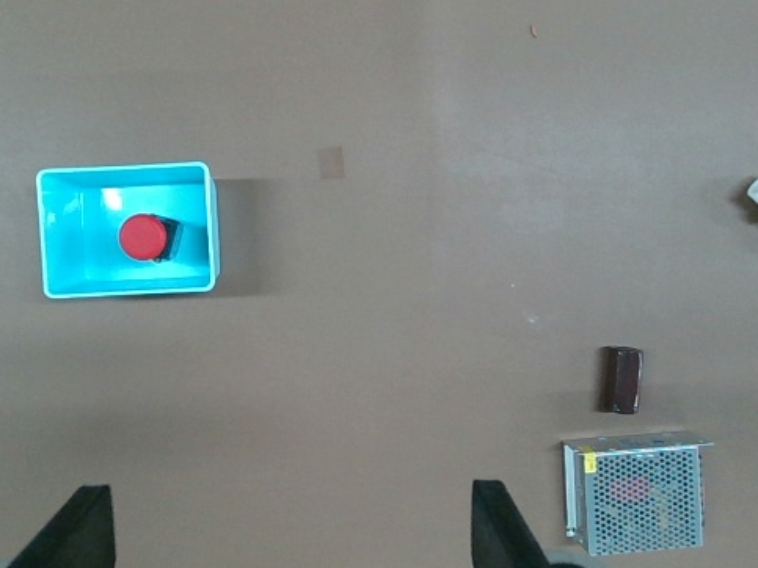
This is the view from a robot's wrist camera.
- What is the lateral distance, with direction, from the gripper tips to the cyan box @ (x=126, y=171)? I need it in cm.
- Left by 16.6 cm.
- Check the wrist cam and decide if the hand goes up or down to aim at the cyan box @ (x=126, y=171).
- Up.
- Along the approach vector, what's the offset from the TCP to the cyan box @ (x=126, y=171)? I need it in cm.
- 36.0 cm.
